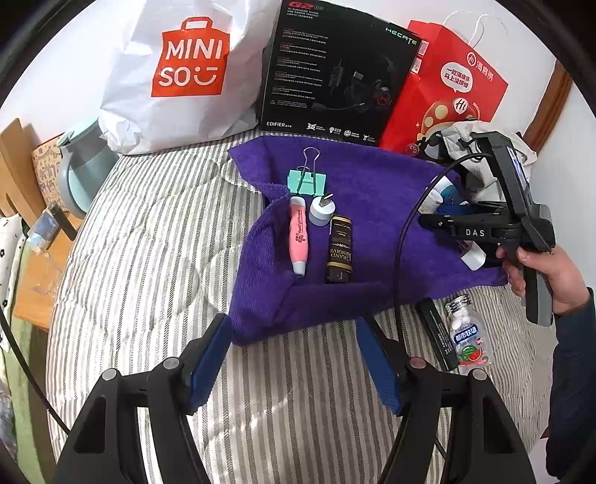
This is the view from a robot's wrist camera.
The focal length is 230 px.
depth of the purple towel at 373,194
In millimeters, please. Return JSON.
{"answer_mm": 275}
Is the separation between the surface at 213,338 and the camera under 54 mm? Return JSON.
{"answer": false}
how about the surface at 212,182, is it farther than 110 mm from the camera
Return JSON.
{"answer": true}
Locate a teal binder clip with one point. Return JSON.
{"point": [306, 182]}
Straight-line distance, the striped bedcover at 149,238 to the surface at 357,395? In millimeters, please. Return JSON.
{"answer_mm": 236}
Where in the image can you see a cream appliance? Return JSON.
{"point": null}
